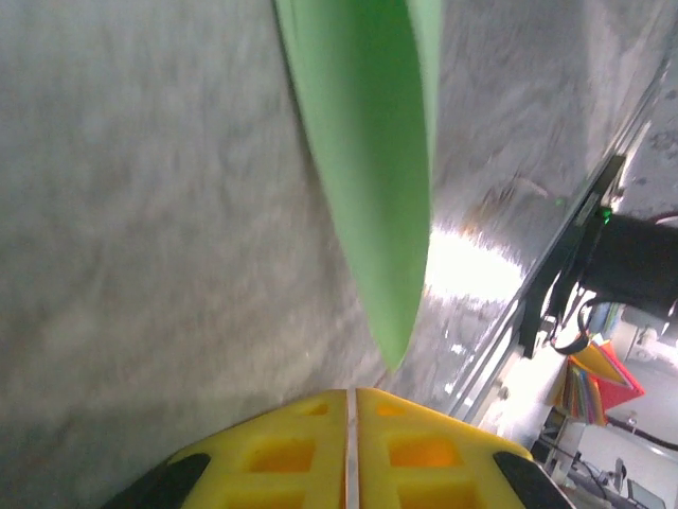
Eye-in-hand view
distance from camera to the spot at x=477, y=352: 20 centimeters
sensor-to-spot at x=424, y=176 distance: 7 centimeters
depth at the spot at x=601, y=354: 60 centimeters
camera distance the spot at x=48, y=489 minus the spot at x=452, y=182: -6 centimeters
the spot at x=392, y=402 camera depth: 8 centimeters
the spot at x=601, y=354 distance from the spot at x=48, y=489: 70 centimeters
